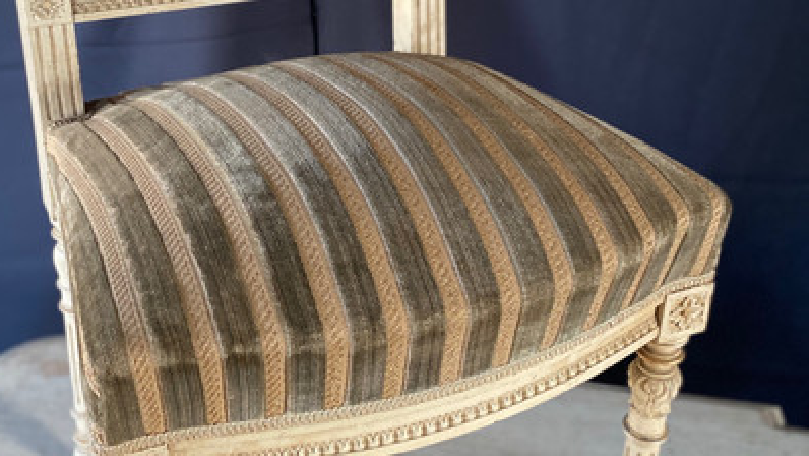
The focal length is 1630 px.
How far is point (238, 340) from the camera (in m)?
1.07
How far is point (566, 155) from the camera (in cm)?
120.1
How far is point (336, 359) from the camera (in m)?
1.08
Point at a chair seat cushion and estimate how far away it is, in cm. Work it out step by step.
Location: (352, 237)
Endpoints: (72, 261), (724, 200)
Size in the image = sqrt((724 - 72)^2 + (261 - 200)^2) = 655 px
Physical size: about 45.8 cm
Distance from the camera = focal length * physical size / size in the image = 1630 * 45.8 / 655 = 114.0 cm
